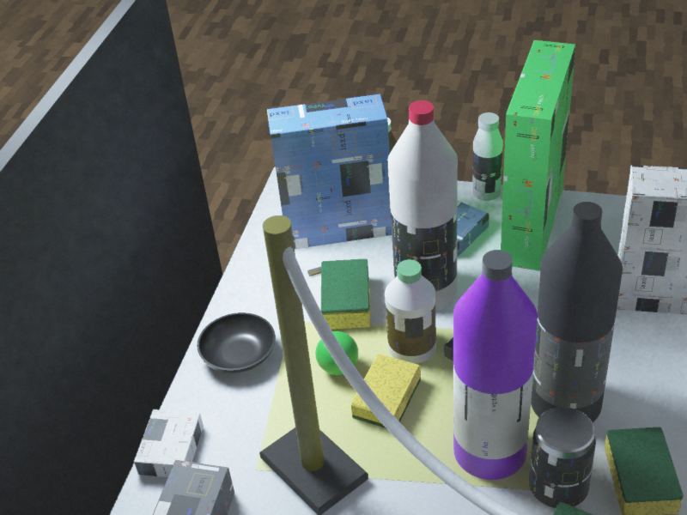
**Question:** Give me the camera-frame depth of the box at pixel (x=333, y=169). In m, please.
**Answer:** 1.44 m

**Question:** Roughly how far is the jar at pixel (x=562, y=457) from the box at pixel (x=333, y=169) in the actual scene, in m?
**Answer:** 0.55 m

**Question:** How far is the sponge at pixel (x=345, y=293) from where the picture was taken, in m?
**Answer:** 1.40 m

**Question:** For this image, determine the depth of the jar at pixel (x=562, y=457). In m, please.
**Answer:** 1.10 m

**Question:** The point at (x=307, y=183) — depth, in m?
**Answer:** 1.45 m

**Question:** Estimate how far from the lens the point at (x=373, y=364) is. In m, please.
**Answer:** 1.31 m

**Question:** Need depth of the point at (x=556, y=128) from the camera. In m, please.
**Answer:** 1.36 m

